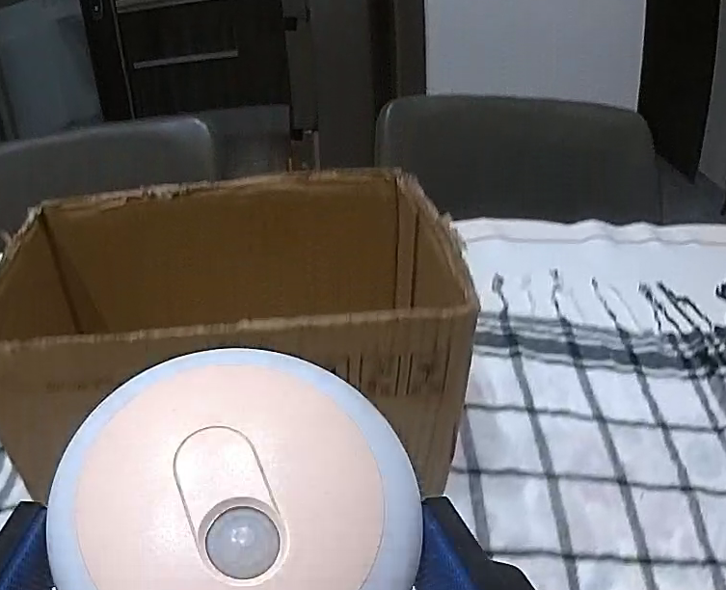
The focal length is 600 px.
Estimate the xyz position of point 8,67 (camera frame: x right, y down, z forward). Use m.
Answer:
(-0.896, -0.634, 1.290)

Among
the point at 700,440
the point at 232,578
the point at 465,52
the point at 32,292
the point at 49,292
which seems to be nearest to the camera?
the point at 232,578

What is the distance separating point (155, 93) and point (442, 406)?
334.3 centimetres

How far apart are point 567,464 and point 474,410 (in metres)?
0.076

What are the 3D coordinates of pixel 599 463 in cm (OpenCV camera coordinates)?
(16.2, 10.5, 36.4)

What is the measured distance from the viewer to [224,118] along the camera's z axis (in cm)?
319.7

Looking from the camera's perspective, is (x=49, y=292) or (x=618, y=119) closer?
(x=49, y=292)

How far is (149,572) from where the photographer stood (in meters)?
0.082

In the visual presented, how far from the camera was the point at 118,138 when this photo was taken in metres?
0.600

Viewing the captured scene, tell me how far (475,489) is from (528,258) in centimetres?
29.0

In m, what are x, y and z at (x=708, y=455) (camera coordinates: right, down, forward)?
(0.256, 0.104, 0.367)

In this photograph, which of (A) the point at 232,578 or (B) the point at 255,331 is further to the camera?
(B) the point at 255,331

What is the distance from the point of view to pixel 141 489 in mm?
89

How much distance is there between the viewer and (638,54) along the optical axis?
4.414 feet

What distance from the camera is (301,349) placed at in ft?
0.776

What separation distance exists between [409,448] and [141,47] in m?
3.323

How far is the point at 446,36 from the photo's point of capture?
4.256 ft

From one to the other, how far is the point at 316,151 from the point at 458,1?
0.628m

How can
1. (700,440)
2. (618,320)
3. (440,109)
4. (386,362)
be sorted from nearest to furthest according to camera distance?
1. (386,362)
2. (700,440)
3. (618,320)
4. (440,109)

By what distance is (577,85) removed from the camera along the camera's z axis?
138.5cm

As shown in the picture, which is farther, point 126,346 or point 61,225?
point 61,225

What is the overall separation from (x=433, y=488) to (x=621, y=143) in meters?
0.554

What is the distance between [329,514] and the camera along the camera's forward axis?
93 millimetres
